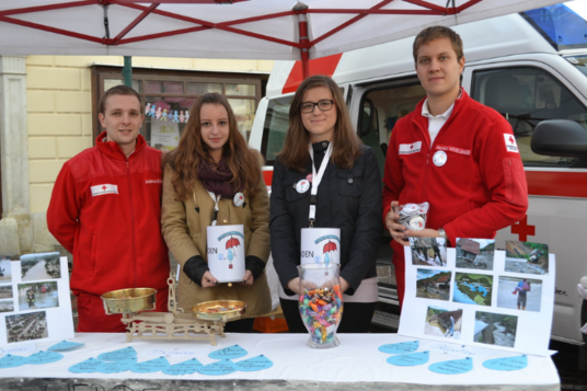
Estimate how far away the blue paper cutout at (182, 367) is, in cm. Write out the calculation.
Opposite edges: (165, 374), (201, 363)
Real span: about 13.2 cm
Span in the image = sqrt((201 - 165)^2 + (374 - 363)^2) = 38 px
Focal length: about 580 px
Depth = focal length * real span / span in the image = 580 * 13.2 / 38 = 201.5 cm
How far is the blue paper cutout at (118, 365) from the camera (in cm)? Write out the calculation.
Opposite edges: (100, 365), (136, 362)
Real span: about 12.9 cm
Span in the image = sqrt((136 - 100)^2 + (365 - 362)^2) = 36 px
Depth = focal length * real span / span in the image = 580 * 12.9 / 36 = 207.8 cm
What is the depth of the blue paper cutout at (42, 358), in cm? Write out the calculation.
Opposite edges: (26, 360), (62, 355)
Real span: about 13.9 cm
Span in the image = sqrt((62 - 26)^2 + (360 - 355)^2) = 36 px
Depth = focal length * real span / span in the image = 580 * 13.9 / 36 = 223.9 cm
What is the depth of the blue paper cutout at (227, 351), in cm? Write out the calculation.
Opposite edges: (211, 358), (244, 349)
Real span: about 13.1 cm
Span in the image = sqrt((244 - 211)^2 + (358 - 349)^2) = 34 px
Depth = focal length * real span / span in the image = 580 * 13.1 / 34 = 223.5 cm
